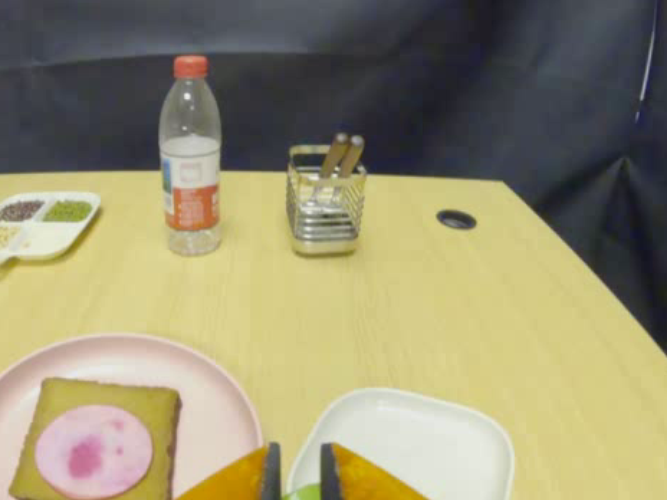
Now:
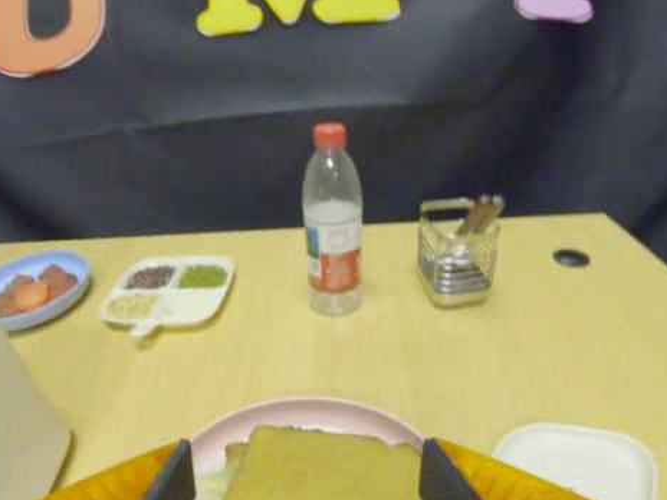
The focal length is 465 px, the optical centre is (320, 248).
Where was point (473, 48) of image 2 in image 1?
[383, 4]
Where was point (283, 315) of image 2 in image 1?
[138, 253]
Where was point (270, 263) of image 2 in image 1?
[138, 202]
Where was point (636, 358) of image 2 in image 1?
[512, 326]
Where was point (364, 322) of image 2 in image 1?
[217, 265]
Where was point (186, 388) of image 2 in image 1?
[26, 321]
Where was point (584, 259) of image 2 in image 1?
[470, 222]
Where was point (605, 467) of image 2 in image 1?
[454, 448]
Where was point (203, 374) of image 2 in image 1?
[43, 308]
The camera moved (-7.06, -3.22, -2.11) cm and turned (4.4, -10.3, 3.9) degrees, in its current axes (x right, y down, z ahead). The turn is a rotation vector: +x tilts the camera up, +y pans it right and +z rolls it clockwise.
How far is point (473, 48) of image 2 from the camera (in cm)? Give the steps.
Match in image 1: (383, 4)
Lens distortion: too large to triangulate
Depth ~ 72.6 cm
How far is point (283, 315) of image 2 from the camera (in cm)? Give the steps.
Match in image 1: (138, 253)
Lens distortion: too large to triangulate
Depth ~ 53.1 cm
